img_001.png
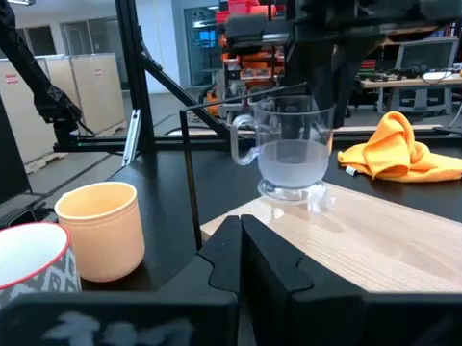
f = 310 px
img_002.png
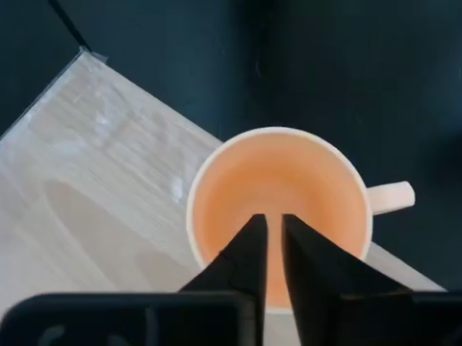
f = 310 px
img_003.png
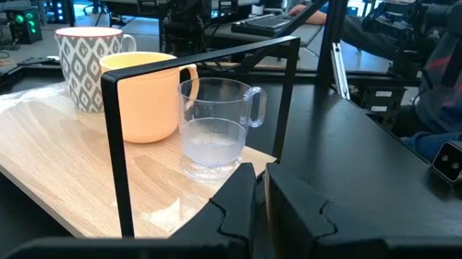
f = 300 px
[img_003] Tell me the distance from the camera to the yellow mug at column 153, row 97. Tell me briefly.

That's 32.2 cm.

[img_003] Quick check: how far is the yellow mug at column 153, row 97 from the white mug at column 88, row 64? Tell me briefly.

~12.9 cm

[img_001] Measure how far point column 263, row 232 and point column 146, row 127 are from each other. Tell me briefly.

About 71.5 cm apart.

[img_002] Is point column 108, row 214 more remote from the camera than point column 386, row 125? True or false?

False.

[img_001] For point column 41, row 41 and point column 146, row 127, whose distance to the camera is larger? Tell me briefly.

Farther: point column 41, row 41

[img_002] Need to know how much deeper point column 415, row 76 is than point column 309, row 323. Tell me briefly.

By about 24.1 cm.

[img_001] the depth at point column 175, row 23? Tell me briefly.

Somewhere near 455.4 cm.

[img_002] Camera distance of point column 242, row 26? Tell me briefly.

That's 33.3 cm.

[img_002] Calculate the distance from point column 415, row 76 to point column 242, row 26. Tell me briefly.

About 19.0 cm, straight-line.

